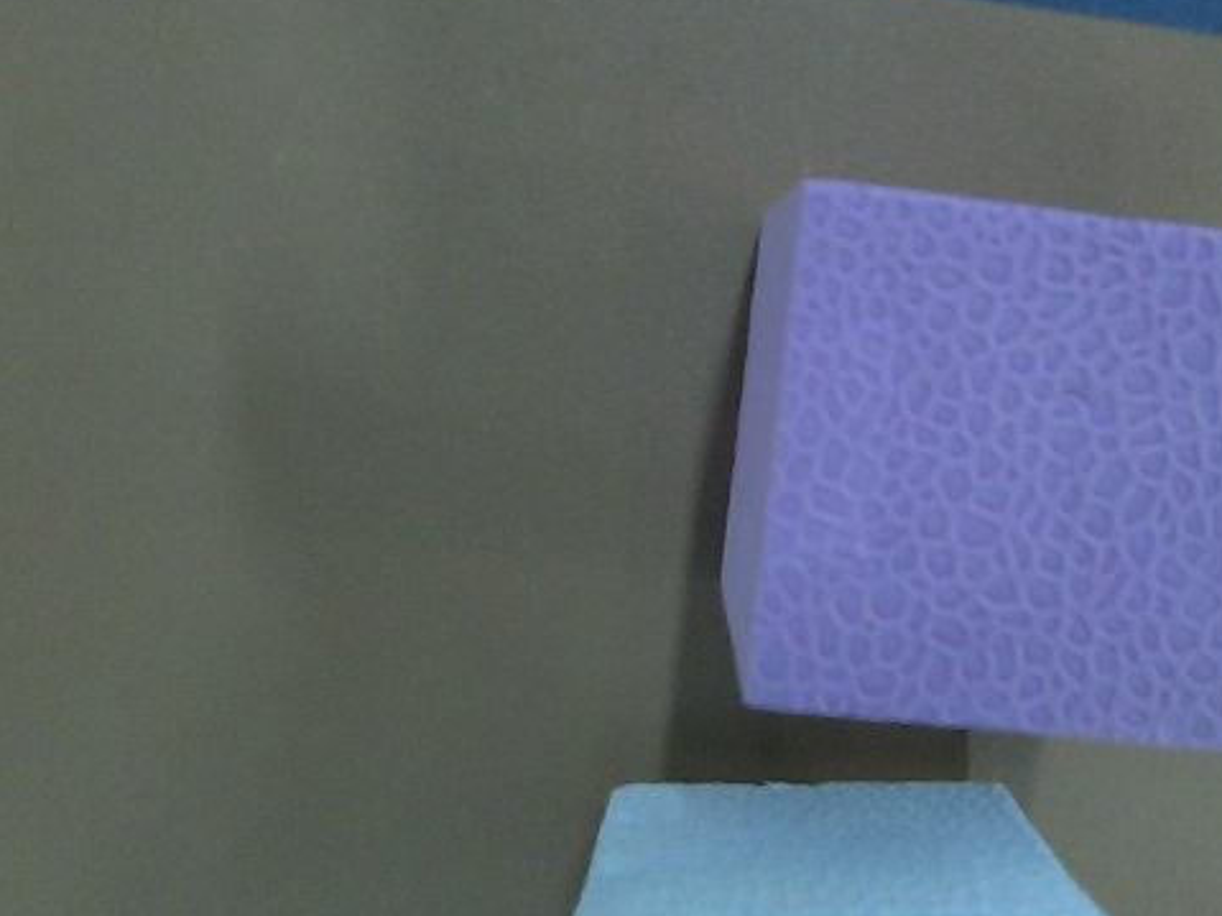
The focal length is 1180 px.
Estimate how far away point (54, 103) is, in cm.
18.2
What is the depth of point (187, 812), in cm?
19.3
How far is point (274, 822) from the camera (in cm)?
19.5
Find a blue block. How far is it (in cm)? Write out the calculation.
Position in the image: (843, 904)
Edges: (582, 893), (1085, 893)
Size in pixels = 1085 − 582 = 503 px
Actual size ≈ 6.0 cm
Distance = focal length × actual size / size in pixels = 1180 × 6.0 / 503 = 14.1 cm
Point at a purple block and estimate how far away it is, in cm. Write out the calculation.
Position in the image: (1019, 468)
Edges: (982, 727), (1046, 210)
Size in pixels = √((1046 − 982)² + (727 − 210)²) = 521 px
Actual size ≈ 5.9 cm
Distance = focal length × actual size / size in pixels = 1180 × 5.9 / 521 = 13.4 cm
